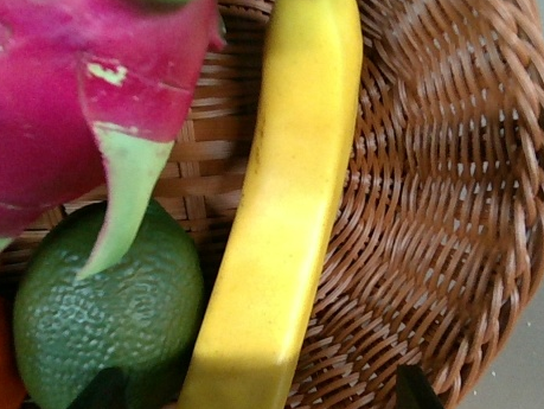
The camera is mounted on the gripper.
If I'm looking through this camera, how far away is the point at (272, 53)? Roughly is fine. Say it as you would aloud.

Fifteen centimetres.

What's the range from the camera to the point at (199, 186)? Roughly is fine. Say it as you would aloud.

Twenty centimetres.

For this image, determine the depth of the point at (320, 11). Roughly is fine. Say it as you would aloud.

Fourteen centimetres.

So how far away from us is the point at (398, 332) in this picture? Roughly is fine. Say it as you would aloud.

Eighteen centimetres.

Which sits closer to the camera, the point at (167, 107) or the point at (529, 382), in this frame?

The point at (167, 107).

